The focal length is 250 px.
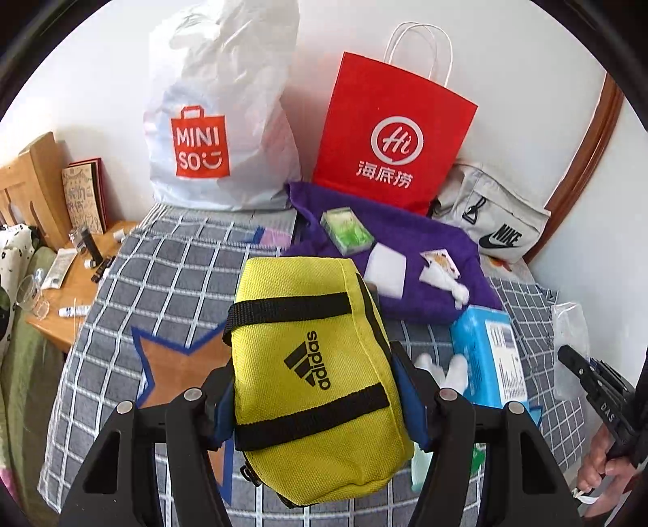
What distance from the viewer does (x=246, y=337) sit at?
0.092 metres

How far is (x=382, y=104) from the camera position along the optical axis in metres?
0.286

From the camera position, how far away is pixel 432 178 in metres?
0.378

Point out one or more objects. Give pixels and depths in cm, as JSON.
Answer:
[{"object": "yellow pouch", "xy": [316, 377], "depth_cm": 9.1}]

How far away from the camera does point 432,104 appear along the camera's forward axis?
274 mm

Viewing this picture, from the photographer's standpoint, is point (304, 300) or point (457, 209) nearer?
point (304, 300)

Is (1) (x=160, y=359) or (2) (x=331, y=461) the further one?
(1) (x=160, y=359)

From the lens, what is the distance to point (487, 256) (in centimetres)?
48.6

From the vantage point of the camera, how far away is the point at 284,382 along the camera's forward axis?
87 mm

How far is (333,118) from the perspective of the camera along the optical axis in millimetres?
312

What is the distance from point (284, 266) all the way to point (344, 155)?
12.54 inches

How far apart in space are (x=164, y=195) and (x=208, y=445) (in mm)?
407

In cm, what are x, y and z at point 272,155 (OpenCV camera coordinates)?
(-6.3, -16.8, 29.9)

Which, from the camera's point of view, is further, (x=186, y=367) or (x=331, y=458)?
(x=186, y=367)

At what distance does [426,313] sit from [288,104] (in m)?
0.420

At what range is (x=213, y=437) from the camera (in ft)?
0.205

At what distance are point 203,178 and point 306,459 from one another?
335 millimetres

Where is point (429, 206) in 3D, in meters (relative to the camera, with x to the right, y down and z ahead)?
(0.209, -0.144, 0.430)
